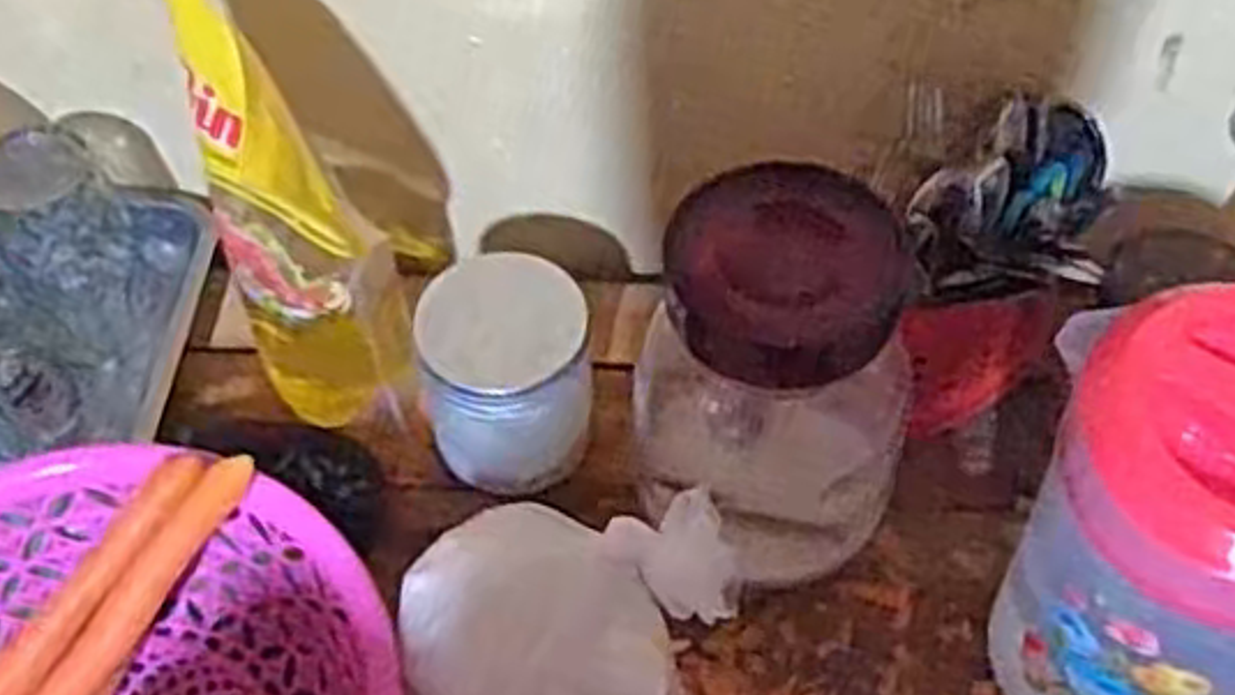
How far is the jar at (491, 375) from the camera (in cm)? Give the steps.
Edge pixels: (503, 252), (503, 498)
Physical span ≈ 12.9 cm
Apparent span = 498 - 252 = 246 px
Focal length ≈ 1340 px
Distance = focal length · physical span / apparent span = 1340 · 12.9 / 246 = 70.3 cm
